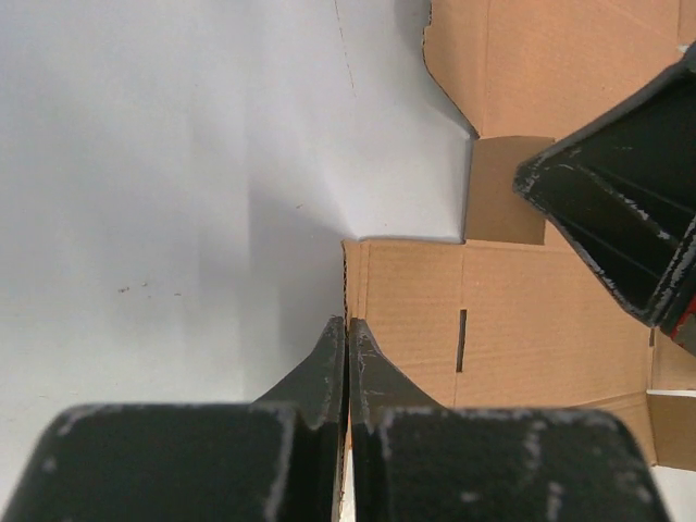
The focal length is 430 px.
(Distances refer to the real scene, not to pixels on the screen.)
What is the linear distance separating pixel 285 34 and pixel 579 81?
0.523 feet

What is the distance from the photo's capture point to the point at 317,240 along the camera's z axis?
16.6cm

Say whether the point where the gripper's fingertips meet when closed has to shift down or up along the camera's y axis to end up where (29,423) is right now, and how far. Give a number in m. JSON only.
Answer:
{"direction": "down", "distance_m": 0.028}

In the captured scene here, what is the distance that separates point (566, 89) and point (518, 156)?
5.6 centimetres

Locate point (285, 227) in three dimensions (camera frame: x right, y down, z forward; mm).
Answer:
(-28, -14, 160)

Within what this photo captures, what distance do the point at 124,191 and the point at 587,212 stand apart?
0.482 feet

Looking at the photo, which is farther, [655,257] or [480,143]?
[480,143]

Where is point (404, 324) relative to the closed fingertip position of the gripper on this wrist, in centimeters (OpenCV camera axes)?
(2.0, 0.7, 3.2)

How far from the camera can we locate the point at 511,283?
21.0cm

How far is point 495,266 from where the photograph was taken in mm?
204

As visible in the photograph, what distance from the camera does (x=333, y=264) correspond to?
0.17 m

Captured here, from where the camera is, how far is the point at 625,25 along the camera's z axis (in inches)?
9.76

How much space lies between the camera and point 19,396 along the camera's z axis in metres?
0.12

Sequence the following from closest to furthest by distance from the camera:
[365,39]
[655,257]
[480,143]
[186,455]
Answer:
[186,455] < [655,257] < [365,39] < [480,143]

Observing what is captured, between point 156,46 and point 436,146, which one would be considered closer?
point 156,46

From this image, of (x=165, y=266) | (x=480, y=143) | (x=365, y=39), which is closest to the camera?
(x=165, y=266)

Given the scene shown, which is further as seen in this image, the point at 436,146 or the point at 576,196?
the point at 436,146

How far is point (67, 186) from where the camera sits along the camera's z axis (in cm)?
12.6

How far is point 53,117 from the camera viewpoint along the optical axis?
12.3cm

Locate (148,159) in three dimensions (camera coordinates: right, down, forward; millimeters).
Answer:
(-67, -34, 136)

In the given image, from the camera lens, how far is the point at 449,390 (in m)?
0.19

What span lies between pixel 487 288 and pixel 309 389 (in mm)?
136

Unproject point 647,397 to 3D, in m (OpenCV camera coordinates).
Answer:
(0.174, 0.080, 0.267)

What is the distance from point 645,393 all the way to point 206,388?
256mm

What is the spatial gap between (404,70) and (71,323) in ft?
0.50

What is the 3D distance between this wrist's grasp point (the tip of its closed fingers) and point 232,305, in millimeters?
43

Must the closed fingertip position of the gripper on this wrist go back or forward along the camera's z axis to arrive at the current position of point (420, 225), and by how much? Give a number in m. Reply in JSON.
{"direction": "forward", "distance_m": 0.038}
